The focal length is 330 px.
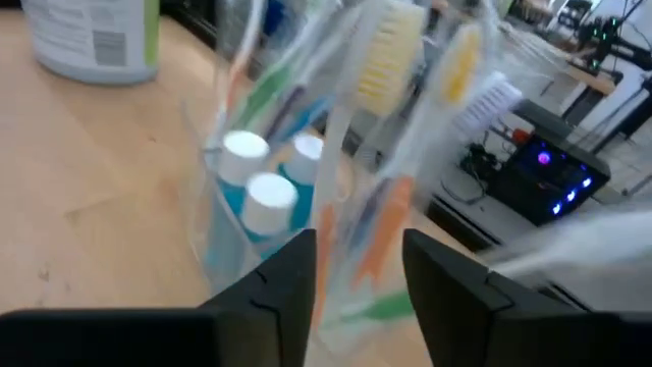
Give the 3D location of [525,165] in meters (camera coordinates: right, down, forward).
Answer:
(1.221, -0.122, 2.027)

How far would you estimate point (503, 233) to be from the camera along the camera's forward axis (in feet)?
6.159

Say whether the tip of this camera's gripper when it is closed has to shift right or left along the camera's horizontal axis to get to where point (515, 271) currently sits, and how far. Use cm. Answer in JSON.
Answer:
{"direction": "right", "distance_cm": 6.2}

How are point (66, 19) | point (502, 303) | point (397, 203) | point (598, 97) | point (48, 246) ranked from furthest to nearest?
point (598, 97) > point (66, 19) > point (48, 246) > point (397, 203) > point (502, 303)

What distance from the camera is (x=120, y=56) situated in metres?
0.306

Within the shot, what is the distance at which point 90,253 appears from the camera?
19.7 cm

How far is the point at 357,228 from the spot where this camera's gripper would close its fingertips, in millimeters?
50

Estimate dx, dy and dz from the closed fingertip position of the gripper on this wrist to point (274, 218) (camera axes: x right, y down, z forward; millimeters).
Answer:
(-35, -3, 41)

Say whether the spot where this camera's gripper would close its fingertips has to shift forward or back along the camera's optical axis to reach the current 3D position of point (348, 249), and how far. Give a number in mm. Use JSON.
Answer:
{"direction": "forward", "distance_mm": 52}

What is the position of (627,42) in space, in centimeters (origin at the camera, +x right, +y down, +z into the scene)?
(186.5, -89.2, 204.1)

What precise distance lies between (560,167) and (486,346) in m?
2.296

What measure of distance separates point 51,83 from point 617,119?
3084 mm

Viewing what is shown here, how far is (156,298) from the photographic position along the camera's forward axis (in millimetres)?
192

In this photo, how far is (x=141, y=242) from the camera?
214 millimetres

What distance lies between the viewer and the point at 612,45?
2046mm

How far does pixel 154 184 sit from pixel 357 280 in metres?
0.181

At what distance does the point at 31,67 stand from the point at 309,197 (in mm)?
307

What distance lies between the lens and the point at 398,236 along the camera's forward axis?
0.525ft

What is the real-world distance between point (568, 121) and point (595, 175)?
0.424 metres

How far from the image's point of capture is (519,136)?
2.305m

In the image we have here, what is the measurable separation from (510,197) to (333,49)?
2276mm

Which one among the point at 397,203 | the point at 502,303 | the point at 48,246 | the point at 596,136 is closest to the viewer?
the point at 502,303

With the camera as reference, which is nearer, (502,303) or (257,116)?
(502,303)

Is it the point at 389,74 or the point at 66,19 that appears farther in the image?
the point at 66,19

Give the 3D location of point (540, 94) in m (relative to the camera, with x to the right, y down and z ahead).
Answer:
(1.505, -0.645, 2.315)

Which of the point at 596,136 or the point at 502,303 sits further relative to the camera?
the point at 596,136

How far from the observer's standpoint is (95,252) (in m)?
0.199
